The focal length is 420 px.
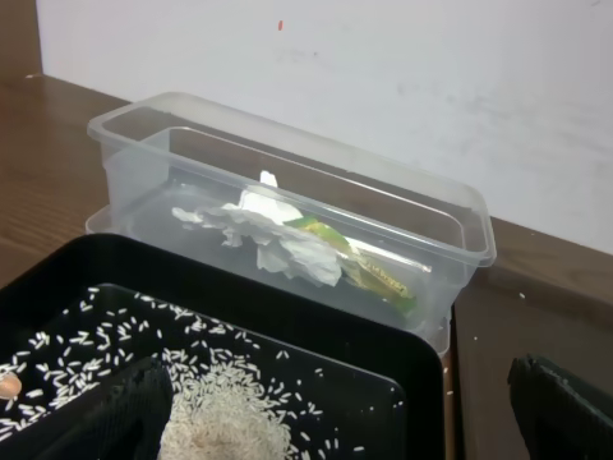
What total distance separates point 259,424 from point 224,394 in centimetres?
3.1

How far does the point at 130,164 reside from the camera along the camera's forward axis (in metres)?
0.323

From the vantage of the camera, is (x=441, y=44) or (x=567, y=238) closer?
(x=441, y=44)

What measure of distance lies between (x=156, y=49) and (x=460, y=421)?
0.616 meters

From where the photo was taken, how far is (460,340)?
0.356 m

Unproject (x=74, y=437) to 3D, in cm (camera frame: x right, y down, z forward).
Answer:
(-3.7, 3.3, 6.9)

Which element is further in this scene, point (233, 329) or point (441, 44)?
point (441, 44)

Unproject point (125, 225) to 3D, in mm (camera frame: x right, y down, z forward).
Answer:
(-151, -4, 360)

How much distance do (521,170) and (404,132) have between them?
0.571 feet

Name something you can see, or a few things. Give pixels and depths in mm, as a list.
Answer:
- napkin (261,237): 325 mm
- tub (183,133): 442 mm

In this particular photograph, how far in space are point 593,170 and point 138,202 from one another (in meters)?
0.564

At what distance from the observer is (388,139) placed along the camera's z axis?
1.938 ft

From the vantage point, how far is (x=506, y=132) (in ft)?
1.783

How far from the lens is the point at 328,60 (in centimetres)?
56.4

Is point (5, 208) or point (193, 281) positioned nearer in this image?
point (193, 281)

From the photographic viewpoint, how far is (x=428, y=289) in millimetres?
302

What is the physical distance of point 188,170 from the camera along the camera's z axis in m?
0.306

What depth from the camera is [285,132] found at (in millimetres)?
422
